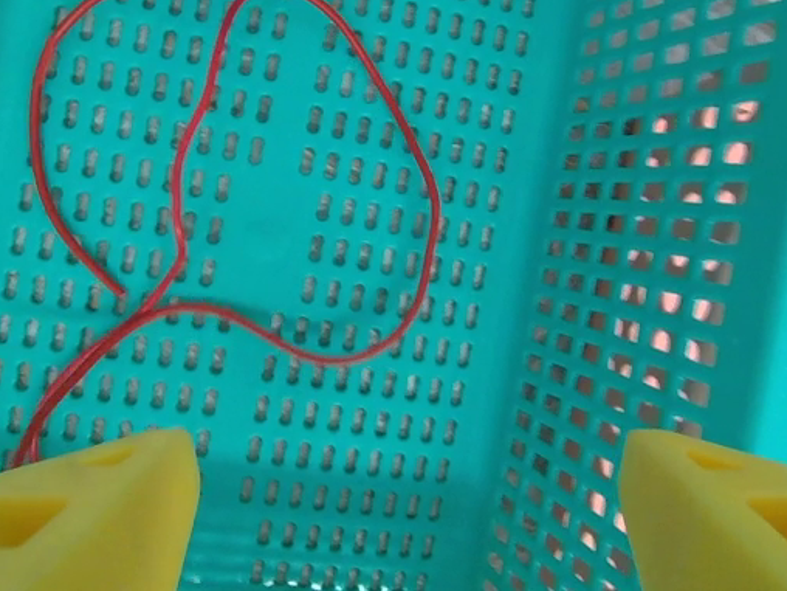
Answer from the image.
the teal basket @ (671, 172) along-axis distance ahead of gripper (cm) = 9.9
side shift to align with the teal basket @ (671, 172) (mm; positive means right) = +77
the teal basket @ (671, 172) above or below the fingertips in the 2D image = above
